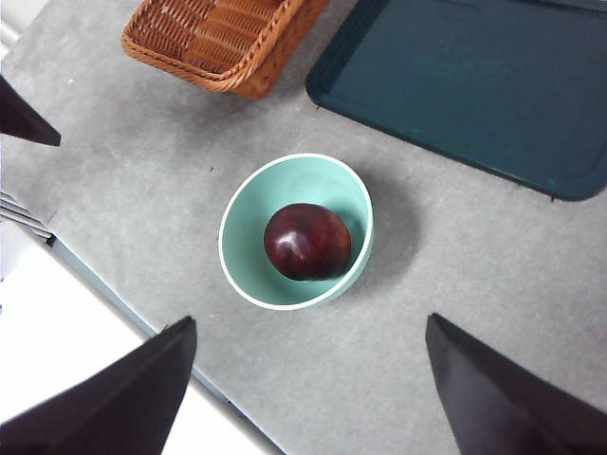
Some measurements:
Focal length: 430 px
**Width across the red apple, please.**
About 6.4 centimeters.

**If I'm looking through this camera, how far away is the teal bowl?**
About 34.3 centimeters.

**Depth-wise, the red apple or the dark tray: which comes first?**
The red apple.

